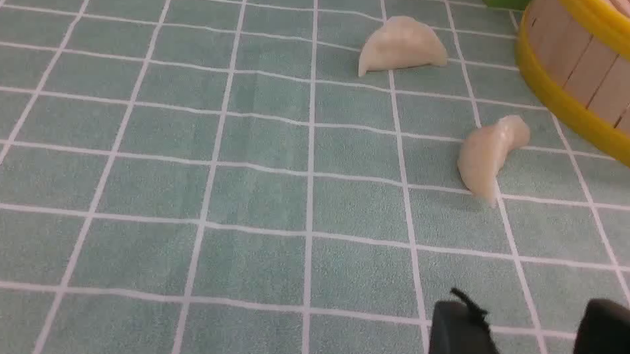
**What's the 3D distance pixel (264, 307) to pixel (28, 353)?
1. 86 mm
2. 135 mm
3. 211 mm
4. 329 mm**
1.

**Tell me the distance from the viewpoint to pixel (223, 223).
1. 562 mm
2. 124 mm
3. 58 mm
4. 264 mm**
4.

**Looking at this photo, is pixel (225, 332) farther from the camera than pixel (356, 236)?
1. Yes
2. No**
2.

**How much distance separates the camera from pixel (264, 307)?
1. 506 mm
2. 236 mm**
2.

